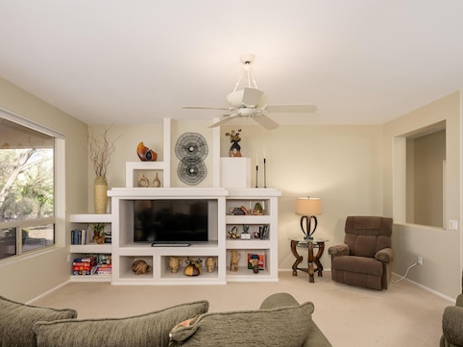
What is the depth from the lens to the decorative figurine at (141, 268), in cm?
456.6
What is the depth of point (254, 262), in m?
4.736
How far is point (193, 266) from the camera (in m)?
4.500
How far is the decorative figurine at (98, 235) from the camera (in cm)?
468.0
